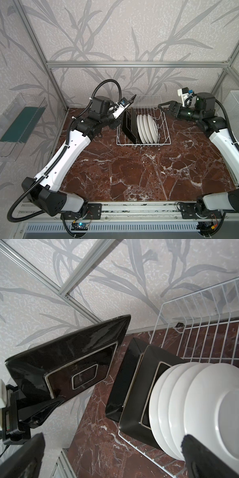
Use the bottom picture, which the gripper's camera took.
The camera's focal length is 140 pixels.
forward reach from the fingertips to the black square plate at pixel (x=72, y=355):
13.5 centimeters
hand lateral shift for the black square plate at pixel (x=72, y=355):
left by 5.7 centimeters
